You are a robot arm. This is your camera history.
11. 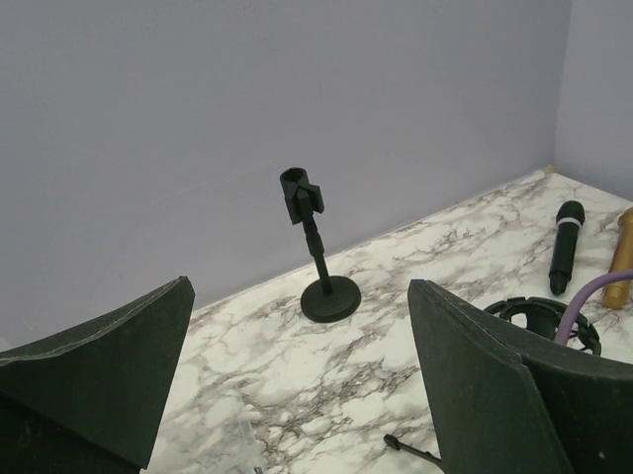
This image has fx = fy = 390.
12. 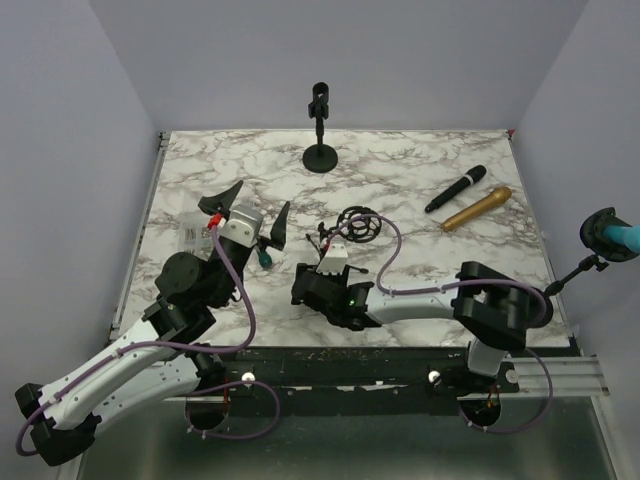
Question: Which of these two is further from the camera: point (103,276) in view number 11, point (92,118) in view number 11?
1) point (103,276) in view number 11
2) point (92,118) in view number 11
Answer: 1

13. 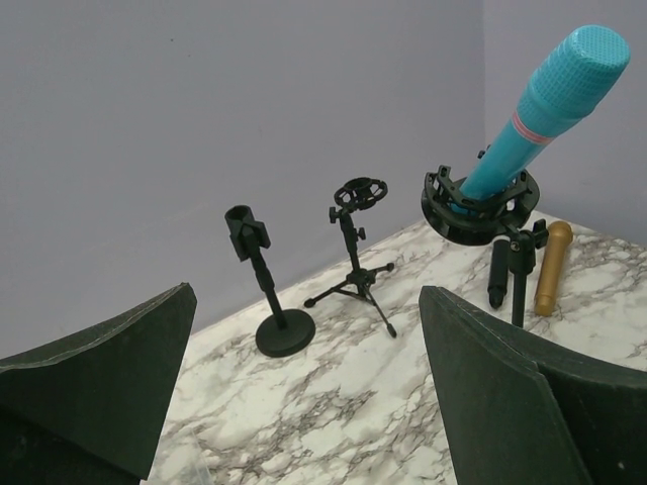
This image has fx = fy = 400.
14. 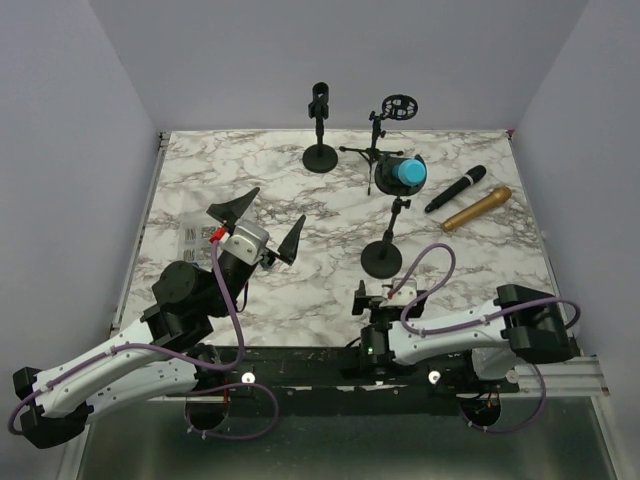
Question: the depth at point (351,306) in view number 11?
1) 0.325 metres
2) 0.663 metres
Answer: 2

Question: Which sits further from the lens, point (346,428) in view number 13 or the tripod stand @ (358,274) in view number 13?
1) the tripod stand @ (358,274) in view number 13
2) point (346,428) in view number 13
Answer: 1

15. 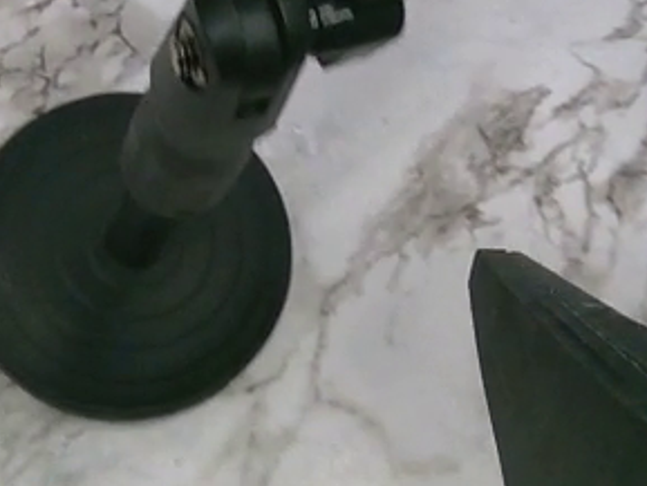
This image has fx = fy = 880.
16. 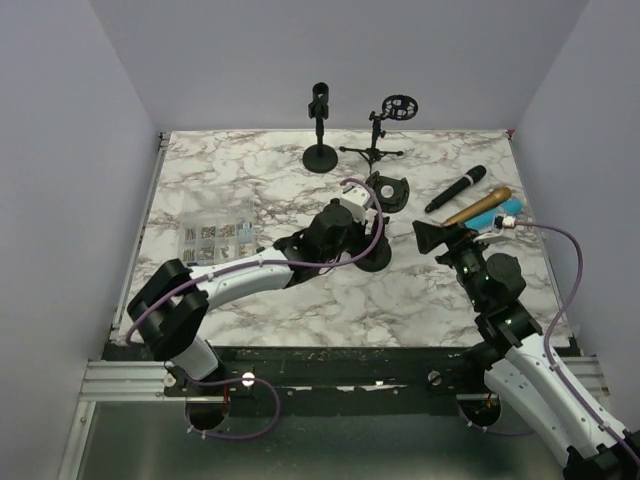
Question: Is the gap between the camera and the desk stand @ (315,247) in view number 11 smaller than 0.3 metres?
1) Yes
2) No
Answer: 2

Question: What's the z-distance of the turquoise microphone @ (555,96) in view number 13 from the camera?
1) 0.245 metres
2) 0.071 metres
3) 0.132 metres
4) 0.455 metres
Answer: 1

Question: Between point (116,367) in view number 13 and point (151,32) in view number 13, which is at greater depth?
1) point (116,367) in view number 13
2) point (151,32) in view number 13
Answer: 2

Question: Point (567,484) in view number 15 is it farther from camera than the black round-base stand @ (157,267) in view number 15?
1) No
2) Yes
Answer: 1

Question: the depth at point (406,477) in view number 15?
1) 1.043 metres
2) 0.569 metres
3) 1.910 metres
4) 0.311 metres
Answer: 4

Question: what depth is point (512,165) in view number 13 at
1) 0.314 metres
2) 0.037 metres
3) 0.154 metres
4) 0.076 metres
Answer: 1

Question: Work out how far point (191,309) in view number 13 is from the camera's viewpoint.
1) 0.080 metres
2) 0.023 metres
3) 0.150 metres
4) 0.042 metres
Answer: 3

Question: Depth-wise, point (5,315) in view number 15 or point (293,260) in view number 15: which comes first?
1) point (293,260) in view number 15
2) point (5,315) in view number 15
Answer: 2

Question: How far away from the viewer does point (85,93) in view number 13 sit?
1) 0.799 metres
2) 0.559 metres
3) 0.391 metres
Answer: 2

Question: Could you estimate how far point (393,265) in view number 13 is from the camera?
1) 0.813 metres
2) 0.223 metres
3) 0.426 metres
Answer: 1

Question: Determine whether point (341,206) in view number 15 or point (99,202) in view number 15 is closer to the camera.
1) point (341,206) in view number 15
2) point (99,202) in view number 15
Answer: 2

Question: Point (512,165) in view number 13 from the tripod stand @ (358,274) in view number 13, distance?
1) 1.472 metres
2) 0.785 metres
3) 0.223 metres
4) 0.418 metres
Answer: 4

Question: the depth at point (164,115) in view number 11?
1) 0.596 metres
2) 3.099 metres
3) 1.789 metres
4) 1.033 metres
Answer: 1

